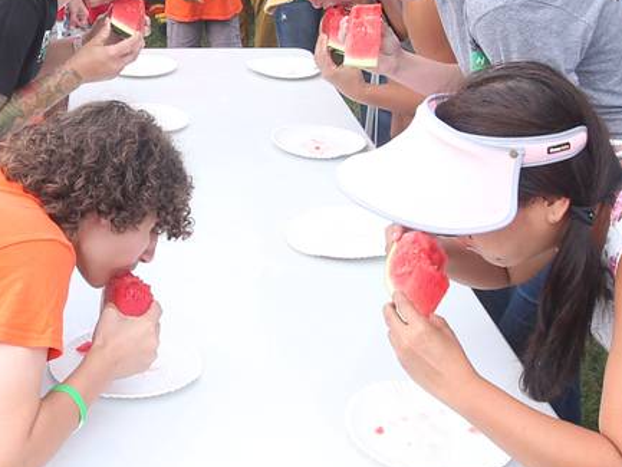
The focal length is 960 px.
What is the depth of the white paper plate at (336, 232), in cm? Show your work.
Endpoints: (285, 232), (385, 232)
Real size ≈ 22.8 cm
Apparent size = 385 - 285 = 100 px
Depth = focal length × real size / apparent size = 960 × 22.8 / 100 = 218.9 cm
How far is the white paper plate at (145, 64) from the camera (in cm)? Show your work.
Endpoints: (124, 67), (177, 67)
Real size ≈ 18.8 cm
Apparent size = 177 - 124 = 53 px
Depth = focal length × real size / apparent size = 960 × 18.8 / 53 = 340.5 cm
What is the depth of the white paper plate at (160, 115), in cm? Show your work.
Endpoints: (134, 103), (185, 128)
Real size ≈ 17.3 cm
Apparent size = √((185 - 134)² + (128 - 103)²) = 57 px
Depth = focal length × real size / apparent size = 960 × 17.3 / 57 = 291.4 cm
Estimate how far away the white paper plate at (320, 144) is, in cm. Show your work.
Endpoints: (273, 139), (367, 145)
Real size ≈ 27.2 cm
Apparent size = √((367 - 273)² + (145 - 139)²) = 94 px
Depth = focal length × real size / apparent size = 960 × 27.2 / 94 = 277.8 cm
